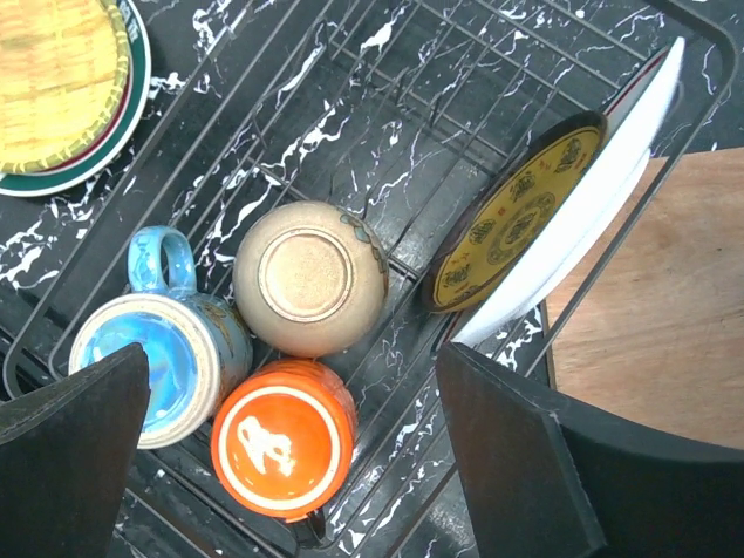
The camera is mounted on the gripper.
Q: Reading the picture as a north-up map, is the blue mug seen at (188,328) further north than the orange mug seen at (284,424)?
A: yes
Q: Moving the blue mug seen at (188,328) the least distance sideways to touch a side border, which border, left or right, would it touch?
A: left
Q: If the camera rolled a full turn around its lens axis, which side of the image would the blue mug seen at (188,328) be on, left or right?
A: left
